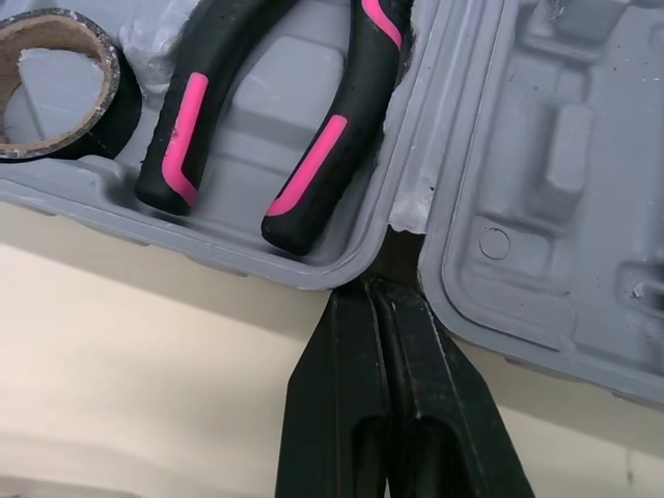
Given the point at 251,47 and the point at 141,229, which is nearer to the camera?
the point at 141,229

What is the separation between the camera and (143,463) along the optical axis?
89 millimetres

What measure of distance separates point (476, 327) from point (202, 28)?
0.303ft

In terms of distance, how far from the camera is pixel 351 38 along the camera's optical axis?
3.96 inches

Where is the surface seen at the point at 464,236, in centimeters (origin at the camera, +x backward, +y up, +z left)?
(-8.5, 0.3, -2.7)

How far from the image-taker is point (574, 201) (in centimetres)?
9.9

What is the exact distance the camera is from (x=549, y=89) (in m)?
0.11

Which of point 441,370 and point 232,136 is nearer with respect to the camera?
point 441,370

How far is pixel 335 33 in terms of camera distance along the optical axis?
0.11 m

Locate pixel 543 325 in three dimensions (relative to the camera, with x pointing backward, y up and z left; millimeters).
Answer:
(-81, -15, -42)

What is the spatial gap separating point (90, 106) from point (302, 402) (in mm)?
86

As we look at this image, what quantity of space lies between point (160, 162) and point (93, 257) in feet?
0.11

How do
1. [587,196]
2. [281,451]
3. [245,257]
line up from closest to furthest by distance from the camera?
[281,451] → [245,257] → [587,196]

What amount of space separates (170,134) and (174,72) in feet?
0.06

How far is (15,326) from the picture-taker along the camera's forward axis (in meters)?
0.10

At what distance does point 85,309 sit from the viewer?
96 millimetres

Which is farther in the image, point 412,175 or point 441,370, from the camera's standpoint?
point 412,175

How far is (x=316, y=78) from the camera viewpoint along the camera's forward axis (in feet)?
0.34

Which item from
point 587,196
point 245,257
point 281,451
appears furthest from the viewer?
point 587,196

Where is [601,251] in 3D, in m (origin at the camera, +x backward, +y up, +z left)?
(-0.099, -0.001, -0.065)

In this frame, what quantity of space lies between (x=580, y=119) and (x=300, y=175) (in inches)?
2.85

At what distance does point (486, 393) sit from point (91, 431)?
0.08 metres

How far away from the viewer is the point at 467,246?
0.09m
